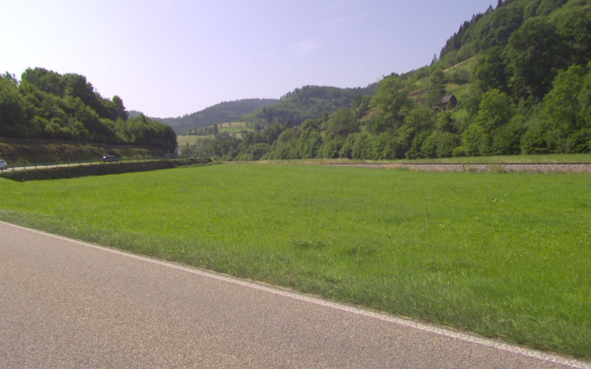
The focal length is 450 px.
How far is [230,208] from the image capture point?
72.4ft

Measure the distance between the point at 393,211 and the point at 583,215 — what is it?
612cm

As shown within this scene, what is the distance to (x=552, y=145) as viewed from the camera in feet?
256

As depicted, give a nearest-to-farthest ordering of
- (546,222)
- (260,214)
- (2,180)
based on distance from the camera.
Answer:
(546,222) < (260,214) < (2,180)

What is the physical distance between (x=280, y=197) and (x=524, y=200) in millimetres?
12643

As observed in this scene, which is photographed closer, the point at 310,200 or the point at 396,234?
the point at 396,234

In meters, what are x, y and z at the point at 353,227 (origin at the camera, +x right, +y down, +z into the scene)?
(1.85, 1.31, 14.39)

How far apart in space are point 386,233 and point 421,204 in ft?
26.5

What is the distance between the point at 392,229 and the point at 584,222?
222 inches

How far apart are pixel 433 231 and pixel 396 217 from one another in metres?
2.74

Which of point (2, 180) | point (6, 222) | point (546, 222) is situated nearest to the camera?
point (6, 222)

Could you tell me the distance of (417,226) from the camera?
13.7m

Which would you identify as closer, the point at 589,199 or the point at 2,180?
the point at 589,199

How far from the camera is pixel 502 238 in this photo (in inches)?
443

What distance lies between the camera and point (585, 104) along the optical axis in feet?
227

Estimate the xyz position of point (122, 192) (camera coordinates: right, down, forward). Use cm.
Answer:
(-1609, 73, 4130)

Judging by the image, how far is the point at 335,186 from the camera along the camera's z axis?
33.7 m

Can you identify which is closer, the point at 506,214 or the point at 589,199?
the point at 506,214

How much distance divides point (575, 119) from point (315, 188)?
65462mm

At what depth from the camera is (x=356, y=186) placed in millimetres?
32915

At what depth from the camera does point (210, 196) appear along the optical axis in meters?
30.5

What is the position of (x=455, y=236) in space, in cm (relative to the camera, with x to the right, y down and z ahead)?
(423, 132, 1203)

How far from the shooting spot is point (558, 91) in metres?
76.3
